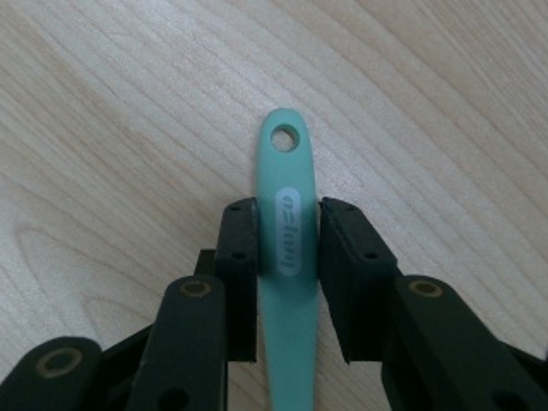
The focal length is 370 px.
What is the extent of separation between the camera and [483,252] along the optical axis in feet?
0.389

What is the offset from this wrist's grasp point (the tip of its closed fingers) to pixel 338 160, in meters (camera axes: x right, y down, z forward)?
(0.015, -0.020, 0.000)

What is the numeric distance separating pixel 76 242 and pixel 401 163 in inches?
3.93

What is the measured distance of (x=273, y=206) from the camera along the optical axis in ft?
0.293

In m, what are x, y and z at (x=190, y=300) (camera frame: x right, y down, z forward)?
(-0.014, 0.017, 0.064)

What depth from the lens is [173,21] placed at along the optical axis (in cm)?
10.6

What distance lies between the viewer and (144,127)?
0.107 metres

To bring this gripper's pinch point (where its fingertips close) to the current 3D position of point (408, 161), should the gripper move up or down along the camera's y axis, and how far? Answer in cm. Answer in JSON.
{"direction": "up", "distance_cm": 2.0}

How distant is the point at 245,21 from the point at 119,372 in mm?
96

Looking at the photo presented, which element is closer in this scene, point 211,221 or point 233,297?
point 233,297

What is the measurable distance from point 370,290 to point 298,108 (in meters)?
0.060

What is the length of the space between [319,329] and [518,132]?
8.6cm

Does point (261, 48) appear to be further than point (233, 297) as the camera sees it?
Yes

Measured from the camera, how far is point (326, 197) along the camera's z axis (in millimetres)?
104

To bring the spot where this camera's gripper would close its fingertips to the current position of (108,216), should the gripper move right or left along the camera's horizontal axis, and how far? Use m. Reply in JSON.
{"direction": "left", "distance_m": 0.052}

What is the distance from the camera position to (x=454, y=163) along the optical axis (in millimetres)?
116

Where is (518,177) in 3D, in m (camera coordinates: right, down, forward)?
(0.076, -0.009, 0.118)

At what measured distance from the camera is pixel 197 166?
0.358 ft

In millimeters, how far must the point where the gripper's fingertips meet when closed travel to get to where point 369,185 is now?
28

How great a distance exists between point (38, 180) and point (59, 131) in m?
0.016

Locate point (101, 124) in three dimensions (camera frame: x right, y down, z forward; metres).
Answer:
(-0.050, -0.024, 0.106)

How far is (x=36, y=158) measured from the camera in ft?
0.343

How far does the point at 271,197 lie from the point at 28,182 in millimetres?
72

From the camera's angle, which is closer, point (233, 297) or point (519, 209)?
point (233, 297)

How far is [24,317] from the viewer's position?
0.349 feet
